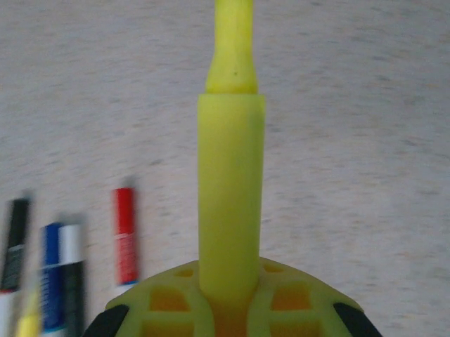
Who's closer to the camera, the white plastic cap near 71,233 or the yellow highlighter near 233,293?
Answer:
Closer: the yellow highlighter
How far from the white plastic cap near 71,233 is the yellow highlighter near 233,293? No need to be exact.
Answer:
Best guess: 0.21 m.
